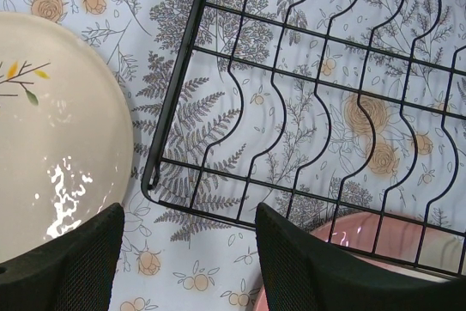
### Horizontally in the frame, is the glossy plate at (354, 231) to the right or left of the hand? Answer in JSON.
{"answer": "right"}

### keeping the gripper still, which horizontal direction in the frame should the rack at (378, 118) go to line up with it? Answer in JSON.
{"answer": "left"}

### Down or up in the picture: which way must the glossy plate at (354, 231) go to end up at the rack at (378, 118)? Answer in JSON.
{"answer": "up"}

